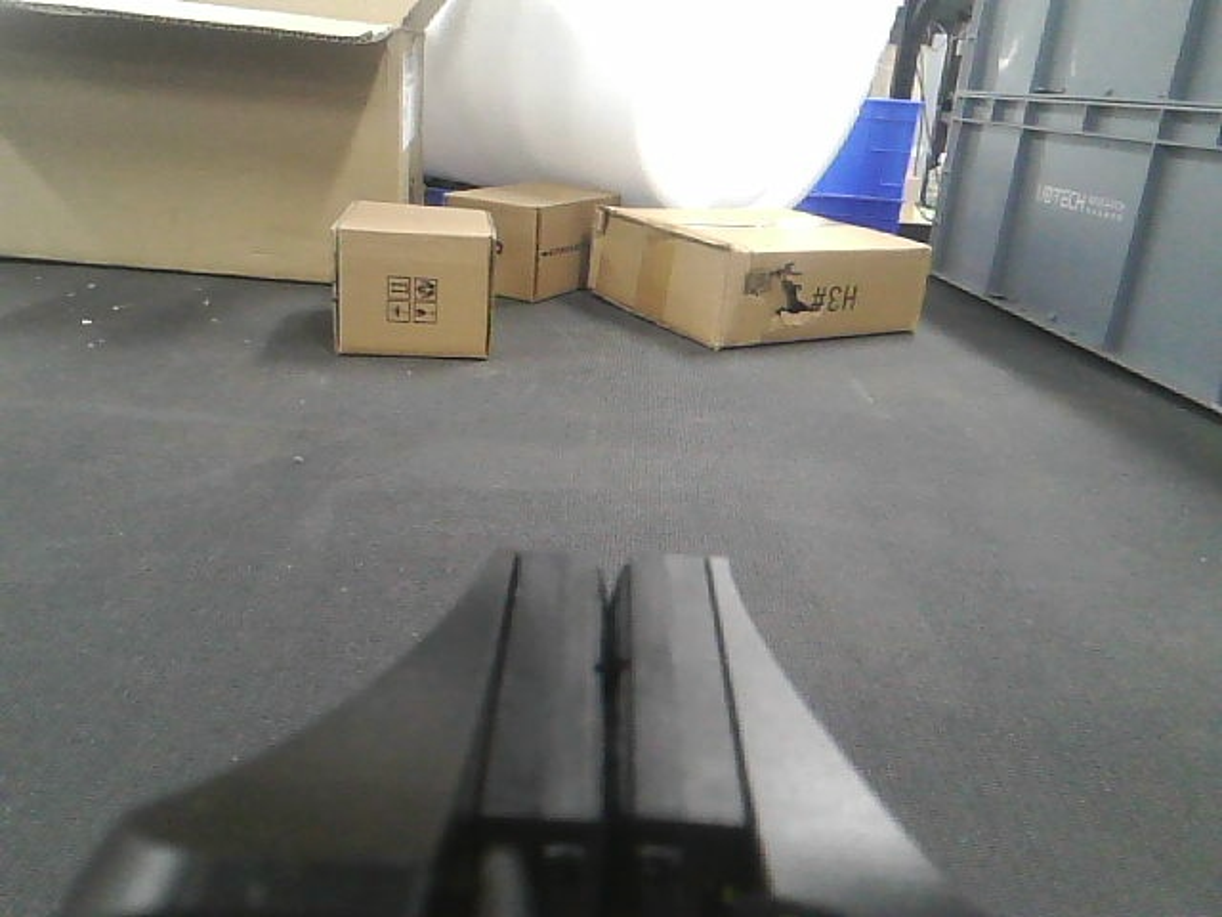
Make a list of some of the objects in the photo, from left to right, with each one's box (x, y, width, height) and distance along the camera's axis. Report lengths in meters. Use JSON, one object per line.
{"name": "flat cardboard box", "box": [0, 0, 443, 281], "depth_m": 0.868}
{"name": "small brown cardboard box", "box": [334, 201, 161, 156], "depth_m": 0.700}
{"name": "white plastic roll", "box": [424, 0, 473, 206], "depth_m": 0.951}
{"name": "small brown cardboard box", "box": [447, 183, 172, 119], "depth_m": 0.909}
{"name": "flat cardboard box", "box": [590, 206, 340, 144], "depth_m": 0.803}
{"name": "blue plastic crate", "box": [798, 99, 126, 134], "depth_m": 1.458}
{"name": "gray plastic crate", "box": [934, 0, 288, 409], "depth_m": 0.902}

